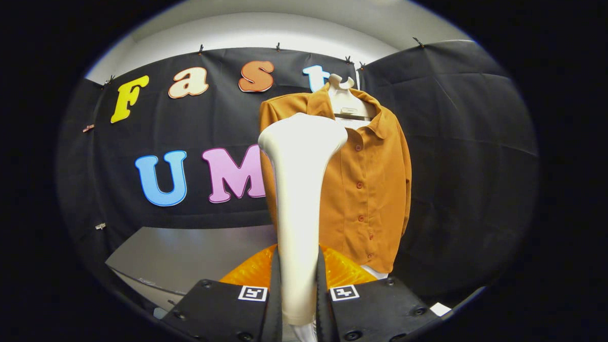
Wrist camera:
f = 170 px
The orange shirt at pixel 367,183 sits 378 mm from the camera.
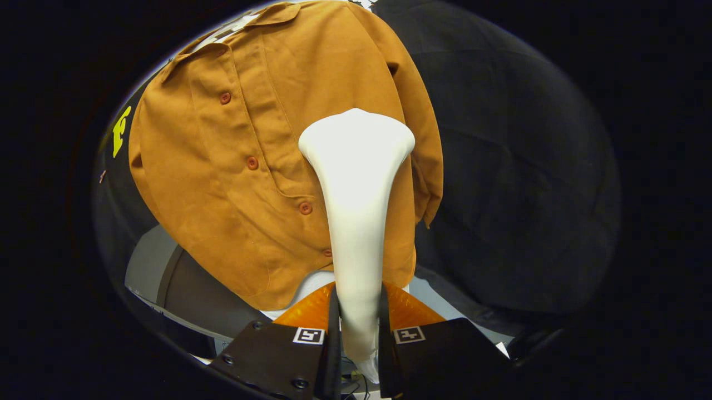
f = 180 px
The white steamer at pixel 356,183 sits 125 mm from the camera.
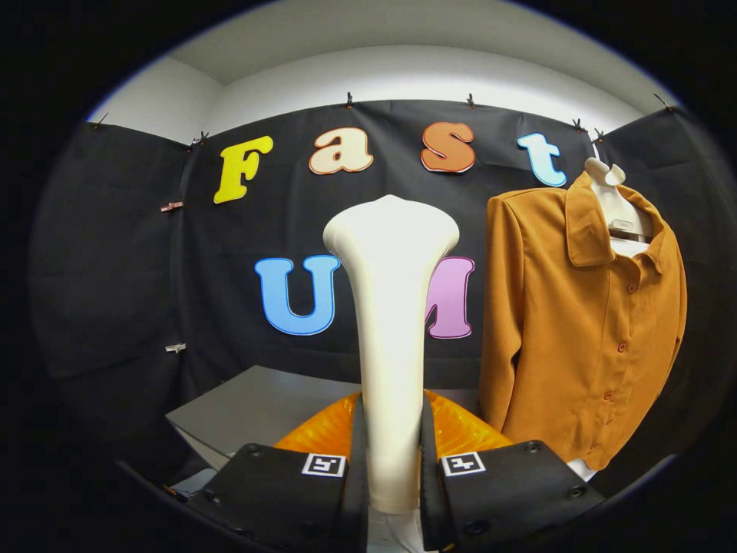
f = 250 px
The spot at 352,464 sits 65 mm from the camera.
